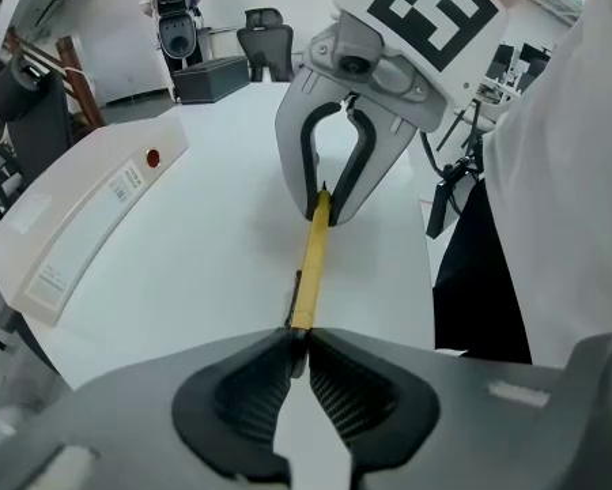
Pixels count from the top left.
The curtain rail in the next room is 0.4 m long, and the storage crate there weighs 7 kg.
What's the distance to the spot at pixel (x=316, y=262) from the camera position? Reply in plain English.
Answer:
I'd estimate 14.4 centimetres.
Say the depth of the spot at (x=429, y=360). Reply in plain English.
Answer:
About 6.5 centimetres.
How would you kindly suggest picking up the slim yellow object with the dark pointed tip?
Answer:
Gently by the middle, avoiding the tip.
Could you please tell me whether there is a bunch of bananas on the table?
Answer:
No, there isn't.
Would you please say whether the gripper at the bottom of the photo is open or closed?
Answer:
The gripper at the bottom is closed at its fingertips.
I'd like to know how much farther the spot at (x=306, y=144) is than the spot at (x=234, y=350) from where the camera is. Reply in plain English.
Answer:
The spot at (x=306, y=144) is 6.1 centimetres farther back.
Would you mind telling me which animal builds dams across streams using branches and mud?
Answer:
The beaver.
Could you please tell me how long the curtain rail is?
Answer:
The curtain rail is 0.4 m long.
